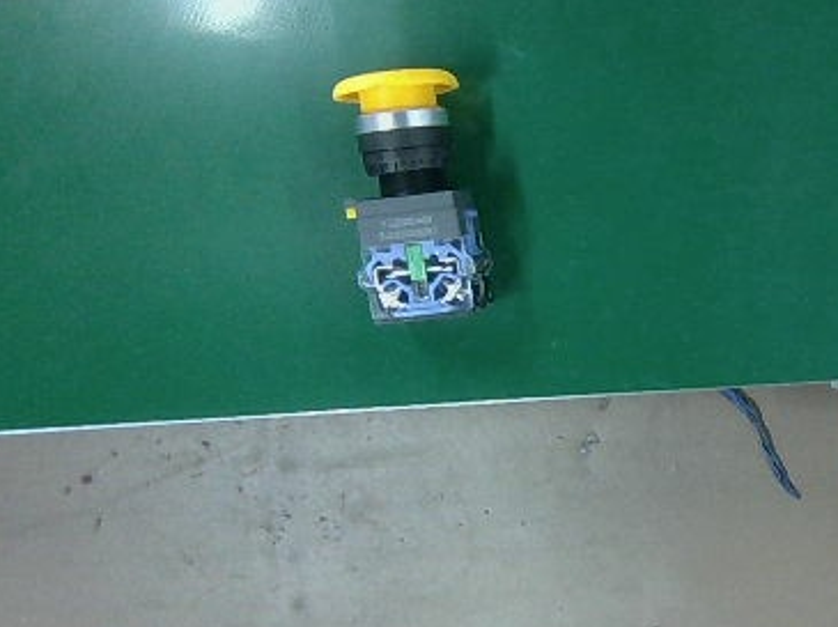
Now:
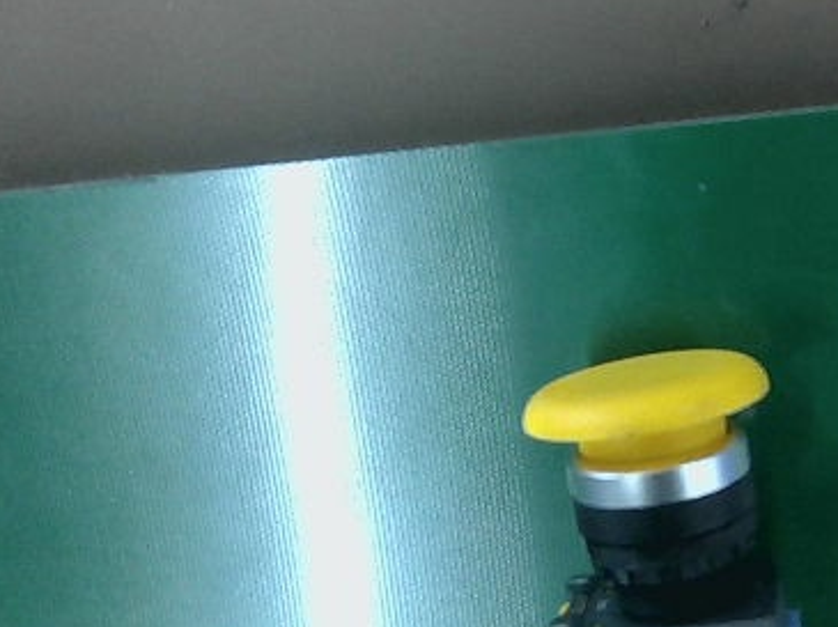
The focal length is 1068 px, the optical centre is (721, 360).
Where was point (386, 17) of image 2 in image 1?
out of view
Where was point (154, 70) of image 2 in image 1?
out of view
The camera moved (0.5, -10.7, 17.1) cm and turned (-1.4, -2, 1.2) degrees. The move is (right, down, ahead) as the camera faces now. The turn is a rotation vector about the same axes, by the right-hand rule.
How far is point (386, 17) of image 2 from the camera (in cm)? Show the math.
In image 1: out of view, so can't triangulate
Depth by eye ≈ 24.6 cm
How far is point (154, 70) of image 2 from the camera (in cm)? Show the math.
In image 1: out of view, so can't triangulate
Depth by eye ≈ 25.0 cm
